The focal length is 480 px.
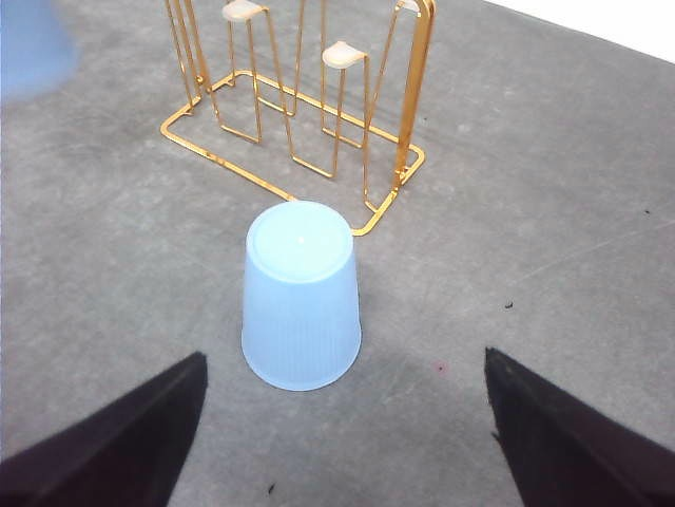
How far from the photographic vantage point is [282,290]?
0.794 feet

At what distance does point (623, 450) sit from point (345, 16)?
0.625m

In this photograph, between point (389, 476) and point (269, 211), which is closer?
point (269, 211)

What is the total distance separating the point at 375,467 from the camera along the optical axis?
28.5 centimetres

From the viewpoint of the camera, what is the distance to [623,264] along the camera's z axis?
392 mm

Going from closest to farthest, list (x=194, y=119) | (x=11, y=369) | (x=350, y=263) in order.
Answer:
1. (x=350, y=263)
2. (x=11, y=369)
3. (x=194, y=119)

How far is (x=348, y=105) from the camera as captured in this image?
49.6 cm

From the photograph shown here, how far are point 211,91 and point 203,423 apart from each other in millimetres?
301

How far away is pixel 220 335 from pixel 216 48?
364 millimetres

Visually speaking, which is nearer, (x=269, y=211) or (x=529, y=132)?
(x=269, y=211)

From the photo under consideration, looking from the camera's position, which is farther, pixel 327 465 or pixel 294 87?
pixel 294 87

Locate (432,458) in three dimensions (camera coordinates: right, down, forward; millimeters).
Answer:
(52, 125, 291)

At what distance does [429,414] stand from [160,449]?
0.776 feet

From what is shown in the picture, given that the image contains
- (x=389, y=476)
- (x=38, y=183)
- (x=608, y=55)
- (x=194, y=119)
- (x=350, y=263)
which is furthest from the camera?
(x=608, y=55)

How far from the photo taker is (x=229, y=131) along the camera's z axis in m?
0.457

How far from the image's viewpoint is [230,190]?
1.352 ft

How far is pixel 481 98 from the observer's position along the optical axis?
51.8 centimetres

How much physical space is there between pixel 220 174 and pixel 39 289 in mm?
165

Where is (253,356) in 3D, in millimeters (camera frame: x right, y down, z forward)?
(-59, 66, 304)

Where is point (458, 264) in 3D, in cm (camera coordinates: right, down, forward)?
(8.9, 1.0, 38.0)

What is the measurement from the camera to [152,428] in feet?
0.308

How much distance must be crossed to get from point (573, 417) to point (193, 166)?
397 mm

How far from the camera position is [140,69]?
1.667ft
